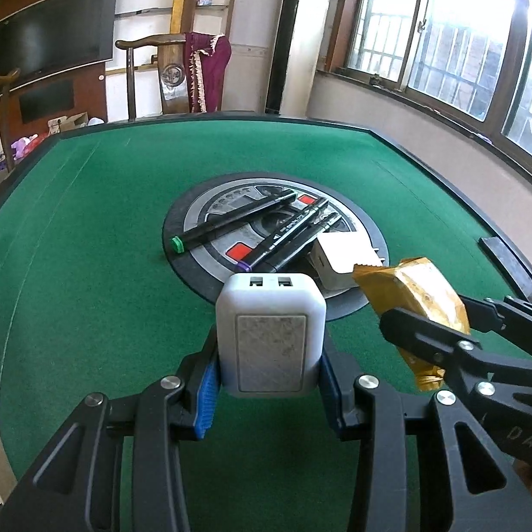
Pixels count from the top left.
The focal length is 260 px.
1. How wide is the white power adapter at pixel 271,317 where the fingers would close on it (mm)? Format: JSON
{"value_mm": 35}
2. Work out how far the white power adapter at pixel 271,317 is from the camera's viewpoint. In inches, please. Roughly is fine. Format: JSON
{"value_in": 3}
